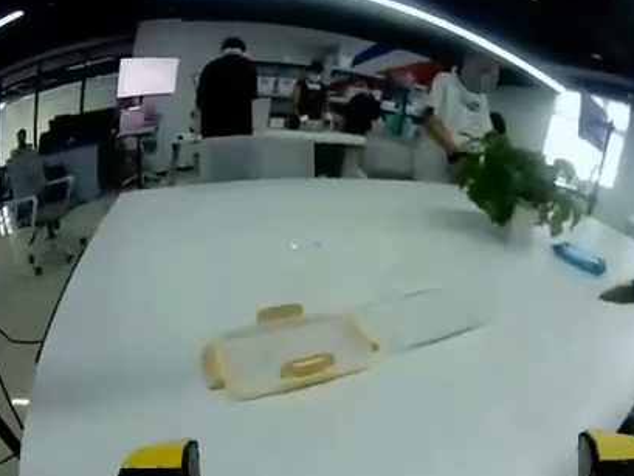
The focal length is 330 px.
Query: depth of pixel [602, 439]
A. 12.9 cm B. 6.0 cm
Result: B
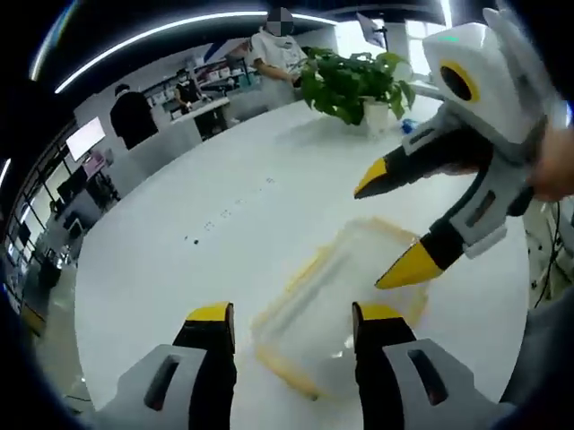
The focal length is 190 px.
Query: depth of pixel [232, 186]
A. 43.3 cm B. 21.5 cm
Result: A
